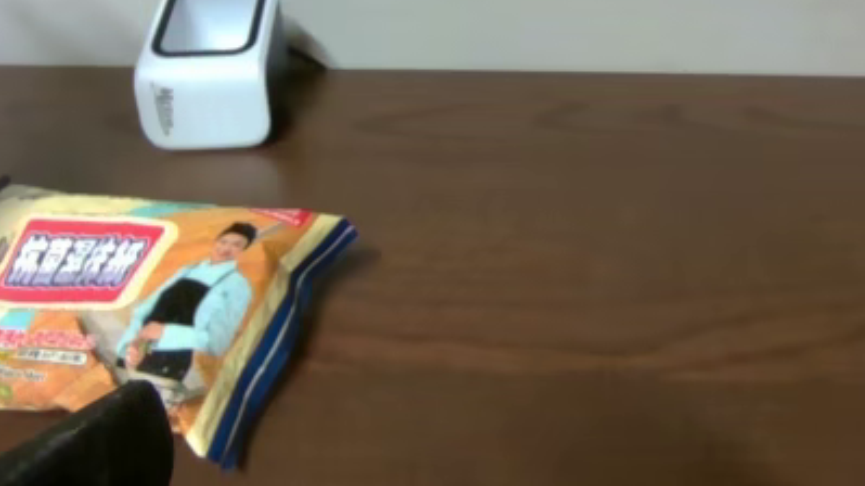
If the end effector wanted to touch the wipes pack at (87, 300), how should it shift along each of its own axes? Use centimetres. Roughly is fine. Left 19 centimetres, then down 10 centimetres, then forward 18 centimetres
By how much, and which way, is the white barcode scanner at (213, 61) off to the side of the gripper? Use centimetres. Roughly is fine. Left 20 centimetres
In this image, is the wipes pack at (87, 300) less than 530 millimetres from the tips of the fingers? Yes
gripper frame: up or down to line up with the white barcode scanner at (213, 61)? Down
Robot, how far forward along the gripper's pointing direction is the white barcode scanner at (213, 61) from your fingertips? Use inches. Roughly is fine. 15 inches
